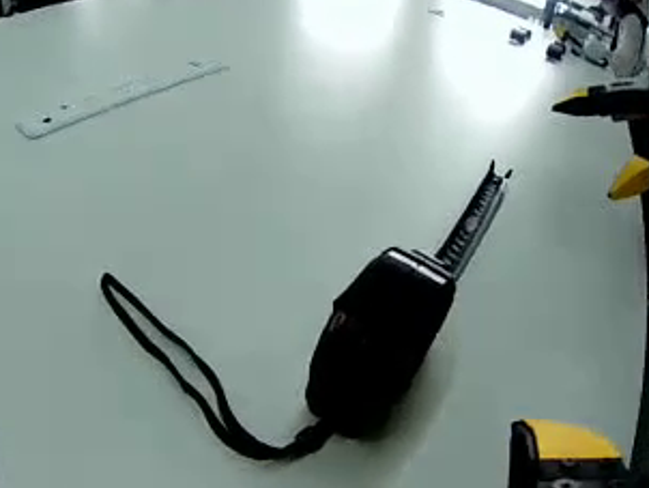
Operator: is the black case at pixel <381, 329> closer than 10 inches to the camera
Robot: Yes
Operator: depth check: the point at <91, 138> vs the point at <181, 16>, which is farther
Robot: point at <181, 16>
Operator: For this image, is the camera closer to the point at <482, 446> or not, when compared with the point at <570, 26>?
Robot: Yes
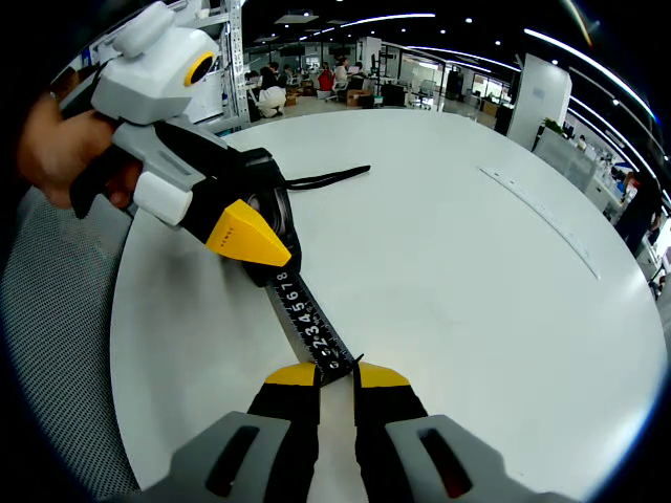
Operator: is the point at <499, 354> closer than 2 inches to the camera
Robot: No
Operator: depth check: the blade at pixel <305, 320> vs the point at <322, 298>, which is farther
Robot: point at <322, 298>
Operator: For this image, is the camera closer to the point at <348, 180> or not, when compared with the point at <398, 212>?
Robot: No
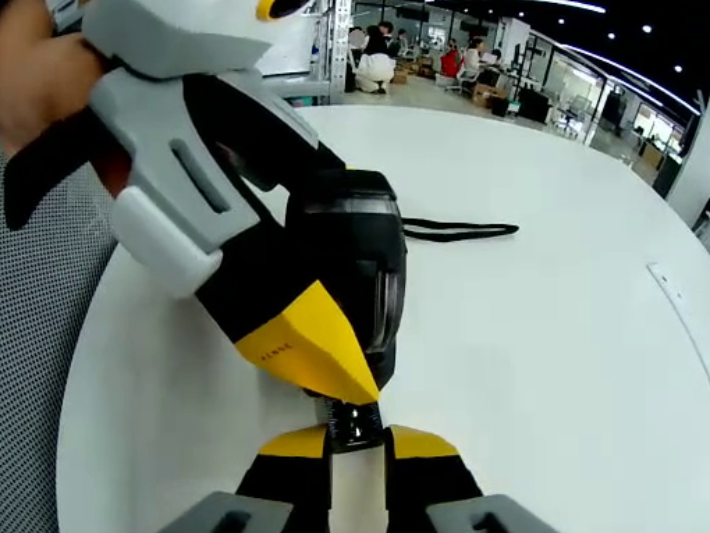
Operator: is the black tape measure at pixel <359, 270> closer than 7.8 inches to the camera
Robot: Yes
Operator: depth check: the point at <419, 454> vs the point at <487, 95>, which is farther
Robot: point at <487, 95>
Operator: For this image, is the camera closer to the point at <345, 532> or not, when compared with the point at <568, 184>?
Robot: Yes
